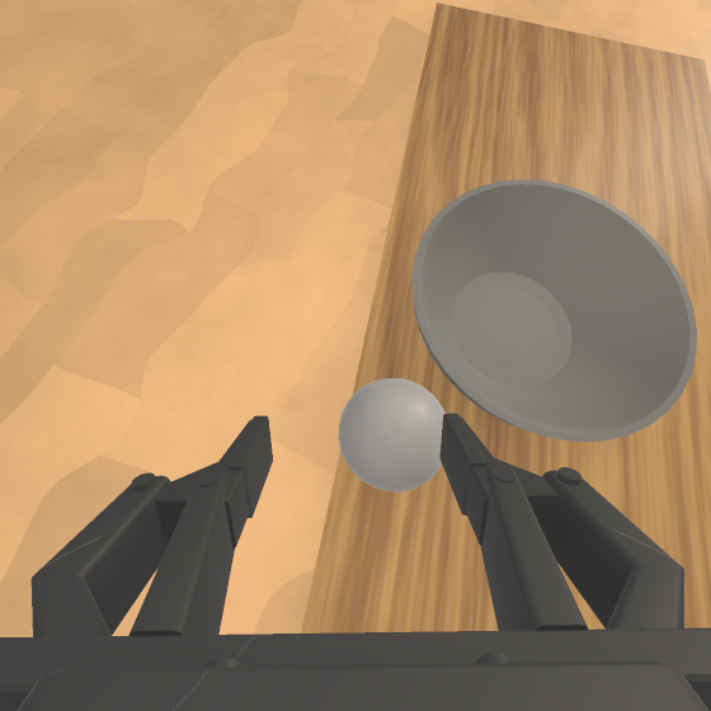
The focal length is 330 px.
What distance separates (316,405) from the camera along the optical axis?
0.535 ft

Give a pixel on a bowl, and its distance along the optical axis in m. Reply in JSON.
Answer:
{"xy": [554, 311], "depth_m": 0.180}

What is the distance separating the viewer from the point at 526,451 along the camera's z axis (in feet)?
0.524

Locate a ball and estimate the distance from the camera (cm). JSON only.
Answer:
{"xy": [392, 434], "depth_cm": 11.4}

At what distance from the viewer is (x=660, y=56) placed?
0.261m

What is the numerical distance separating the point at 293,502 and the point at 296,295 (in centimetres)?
10.4

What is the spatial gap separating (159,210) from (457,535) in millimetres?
232

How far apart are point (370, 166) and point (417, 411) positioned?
0.169m

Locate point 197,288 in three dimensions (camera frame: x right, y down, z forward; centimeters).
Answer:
(-8.5, -3.6, 17.8)

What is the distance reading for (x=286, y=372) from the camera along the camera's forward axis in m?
0.167

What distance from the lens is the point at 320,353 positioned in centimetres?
17.1

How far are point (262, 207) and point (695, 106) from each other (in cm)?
32.5

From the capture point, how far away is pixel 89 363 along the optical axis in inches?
6.39

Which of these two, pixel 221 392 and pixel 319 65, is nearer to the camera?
pixel 221 392

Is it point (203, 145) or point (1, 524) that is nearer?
point (1, 524)

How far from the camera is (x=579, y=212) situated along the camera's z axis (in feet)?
0.540

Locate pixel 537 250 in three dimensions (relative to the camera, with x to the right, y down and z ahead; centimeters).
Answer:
(9.9, -5.7, 18.0)

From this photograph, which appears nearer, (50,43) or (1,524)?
(1,524)

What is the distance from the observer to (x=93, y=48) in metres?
0.228
